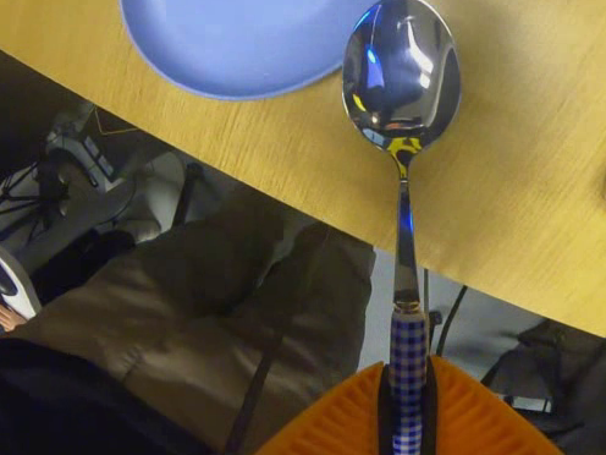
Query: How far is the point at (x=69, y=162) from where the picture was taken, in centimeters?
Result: Approximately 119.9 centimeters.
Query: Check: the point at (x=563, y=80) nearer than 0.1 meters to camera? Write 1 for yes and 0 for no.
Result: 0
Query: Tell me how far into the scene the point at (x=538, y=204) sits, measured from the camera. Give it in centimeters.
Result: About 22.7 centimeters.
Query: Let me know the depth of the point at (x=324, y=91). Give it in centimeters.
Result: About 23.7 centimeters.
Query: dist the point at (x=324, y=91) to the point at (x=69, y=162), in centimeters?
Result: Roughly 128.3 centimeters.
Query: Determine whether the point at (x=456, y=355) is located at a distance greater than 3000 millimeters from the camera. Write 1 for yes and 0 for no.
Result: 0
